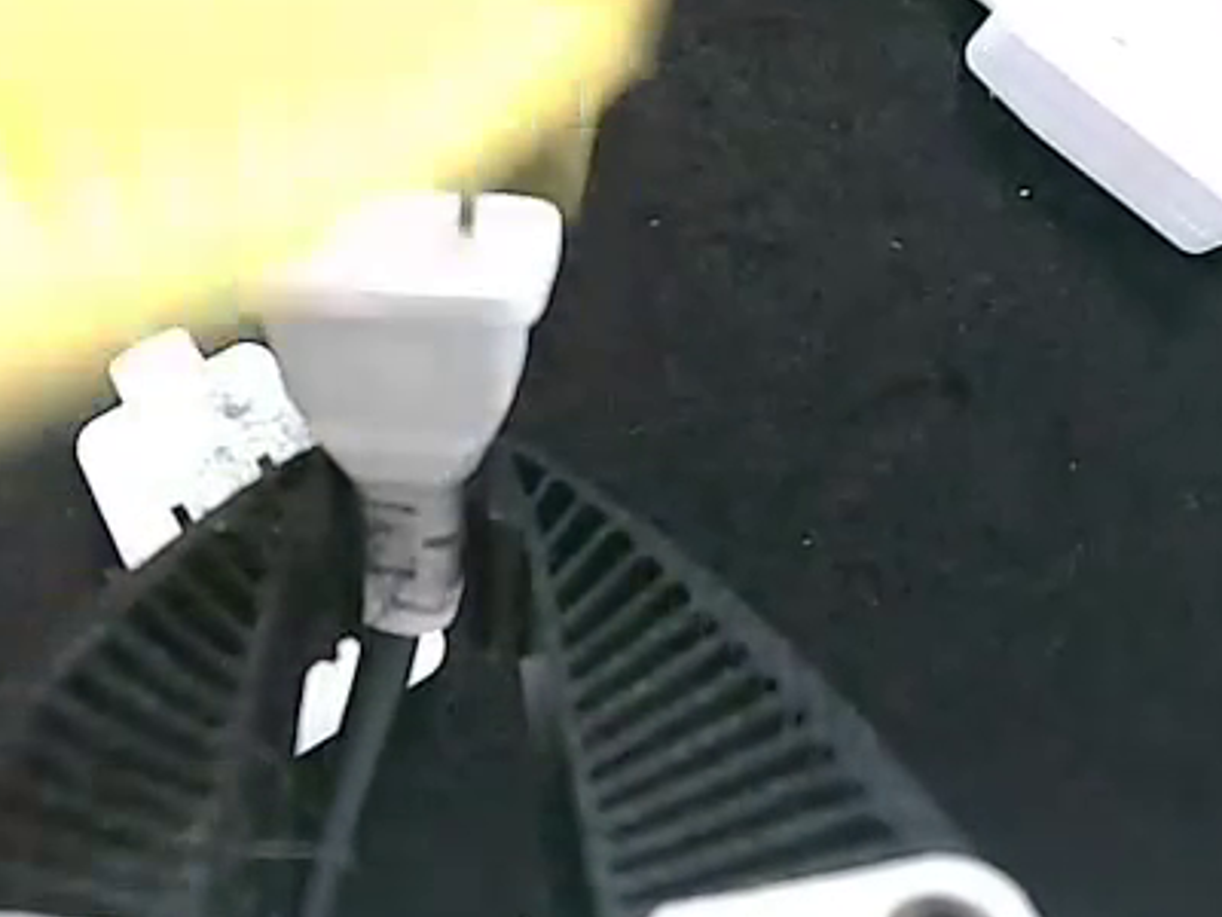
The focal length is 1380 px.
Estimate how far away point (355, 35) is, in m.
0.07
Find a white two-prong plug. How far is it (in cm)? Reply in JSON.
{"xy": [398, 331], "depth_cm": 11.1}
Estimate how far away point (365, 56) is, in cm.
6.7
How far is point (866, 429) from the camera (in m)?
0.21
